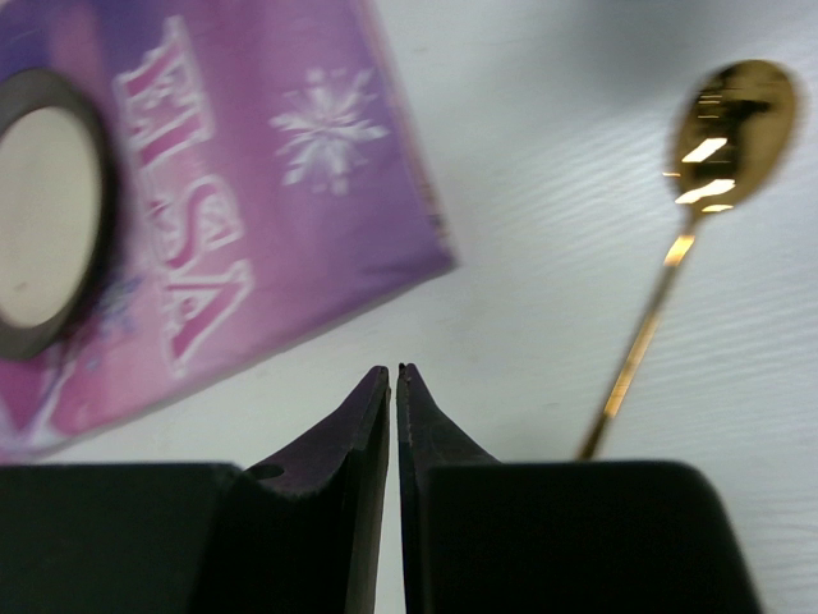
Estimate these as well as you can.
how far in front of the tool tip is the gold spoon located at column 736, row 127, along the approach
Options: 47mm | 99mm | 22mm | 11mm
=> 99mm
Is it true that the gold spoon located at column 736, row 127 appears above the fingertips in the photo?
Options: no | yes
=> yes
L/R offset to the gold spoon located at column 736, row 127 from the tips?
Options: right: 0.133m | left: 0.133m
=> right: 0.133m
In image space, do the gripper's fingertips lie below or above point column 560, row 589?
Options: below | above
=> above
